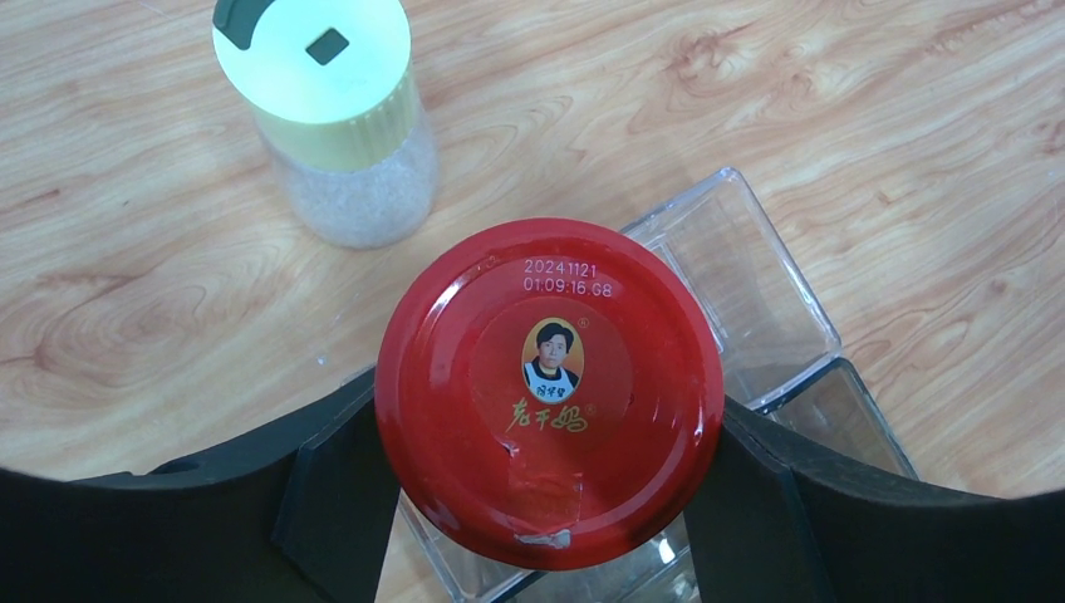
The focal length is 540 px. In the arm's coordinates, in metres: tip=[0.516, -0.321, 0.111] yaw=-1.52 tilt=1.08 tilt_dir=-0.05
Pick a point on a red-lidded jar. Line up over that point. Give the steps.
Red-lidded jar: at (549, 378)
Spot straight below the gripper: (539, 374)
Offset right in the image ≈ -0.006 m
Offset up in the image ≈ -0.004 m
Image right, in the arm's axes = (cos(yaw), sin(yaw)) = (cos(-1.52), sin(-1.52)) = (0.051, -0.999)
Image up, in the arm's axes = (-sin(yaw), cos(yaw)) = (0.999, 0.051)
Move = offset right · image right + offset up · image up = -0.006 · (0.051, -0.999) + (-0.004) · (0.999, 0.051) = (-0.004, 0.006) m
New position = tip + move = (0.516, -0.321) + (-0.004, 0.006) = (0.512, -0.315) m
Distance to move = √((-0.004)² + 0.006²) = 0.007 m
Lined up to begin with (within 0.02 m)? 0.007 < 0.02, so yes
